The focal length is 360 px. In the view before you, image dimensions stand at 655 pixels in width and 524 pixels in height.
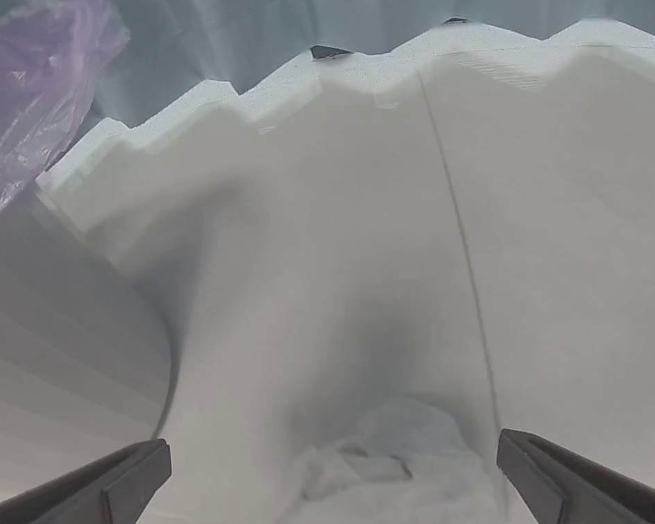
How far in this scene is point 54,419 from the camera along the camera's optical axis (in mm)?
145

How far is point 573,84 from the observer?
1.130ft

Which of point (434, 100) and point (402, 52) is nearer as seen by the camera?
point (434, 100)

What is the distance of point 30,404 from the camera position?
132mm

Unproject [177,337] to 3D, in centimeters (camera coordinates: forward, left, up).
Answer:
(27.6, 12.3, -6.0)

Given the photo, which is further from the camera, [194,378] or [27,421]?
[194,378]

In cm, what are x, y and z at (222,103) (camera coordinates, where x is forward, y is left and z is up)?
(49.9, 15.6, 23.6)

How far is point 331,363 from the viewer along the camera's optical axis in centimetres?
23.0

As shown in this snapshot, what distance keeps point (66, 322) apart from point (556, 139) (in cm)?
41.2

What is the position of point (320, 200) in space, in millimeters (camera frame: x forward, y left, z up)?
(327, 6, 56)

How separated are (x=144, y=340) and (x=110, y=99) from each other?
1.404 feet

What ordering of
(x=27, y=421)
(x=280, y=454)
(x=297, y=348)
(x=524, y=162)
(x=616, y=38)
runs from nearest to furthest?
(x=27, y=421), (x=280, y=454), (x=297, y=348), (x=524, y=162), (x=616, y=38)

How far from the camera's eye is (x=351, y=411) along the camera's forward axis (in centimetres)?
20.7

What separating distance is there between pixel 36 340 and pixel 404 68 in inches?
19.32

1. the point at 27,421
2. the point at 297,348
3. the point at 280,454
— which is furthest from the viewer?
the point at 297,348

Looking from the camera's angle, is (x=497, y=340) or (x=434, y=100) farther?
(x=434, y=100)

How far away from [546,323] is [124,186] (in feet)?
1.627

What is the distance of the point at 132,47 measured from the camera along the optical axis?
1.411 feet

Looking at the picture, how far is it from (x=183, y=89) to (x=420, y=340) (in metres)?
0.511

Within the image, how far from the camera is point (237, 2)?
373mm

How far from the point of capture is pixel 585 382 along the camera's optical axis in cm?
17.7

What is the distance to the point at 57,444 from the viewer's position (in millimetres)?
147

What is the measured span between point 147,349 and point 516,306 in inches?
9.98
